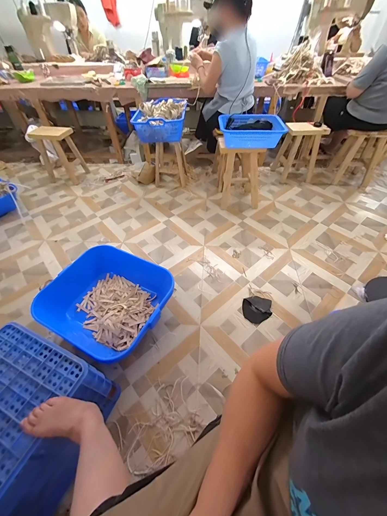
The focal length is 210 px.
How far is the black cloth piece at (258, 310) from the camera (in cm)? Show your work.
Endpoints: (242, 312), (272, 312)
True span ≈ 16.5 cm
Apparent span = 272 - 242 = 30 px
Depth = focal length · true span / apparent span = 210 · 16.5 / 30 = 115.5 cm
